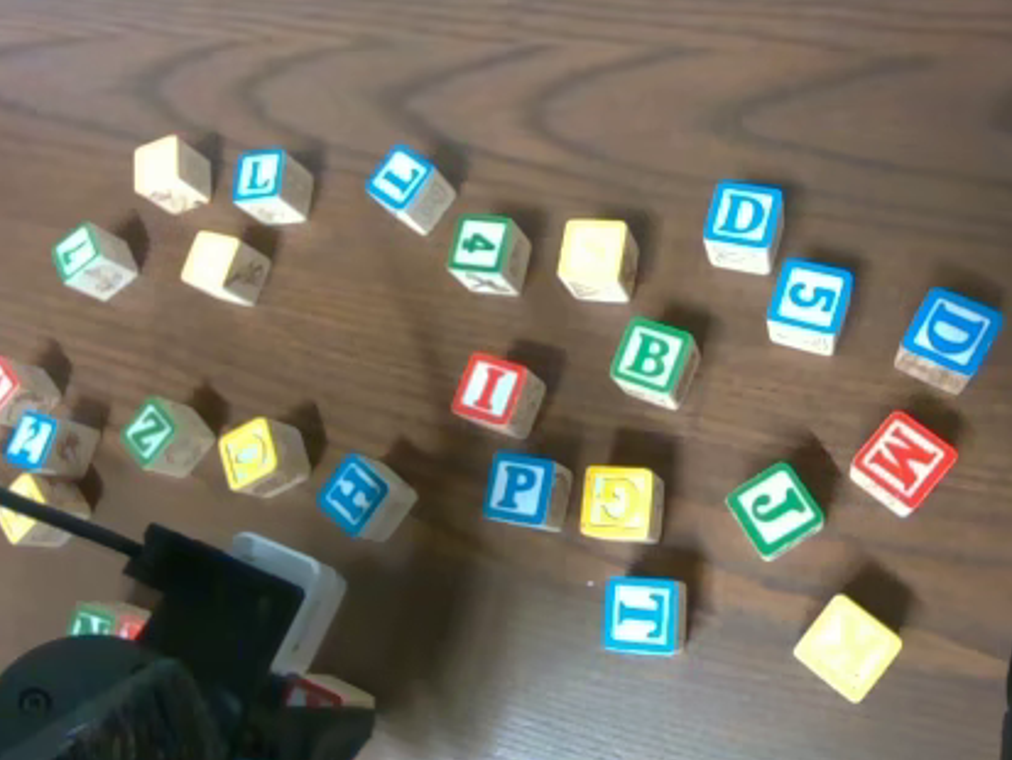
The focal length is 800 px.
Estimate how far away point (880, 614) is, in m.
0.333
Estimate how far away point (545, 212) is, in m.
0.423
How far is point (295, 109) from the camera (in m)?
0.490
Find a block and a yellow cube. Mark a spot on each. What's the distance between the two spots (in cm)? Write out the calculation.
Block: pixel (947, 342), depth: about 32.1 cm
Yellow cube: pixel (849, 648), depth: about 30.6 cm
Gap in the image plane: about 12.8 cm
Depth gap = 32.1 - 30.6 = 1.5 cm
Straight-line distance = sqrt(gap in the image plane^2 + depth gap^2) = sqrt(12.8^2 + 1.5^2) = 12.9 cm
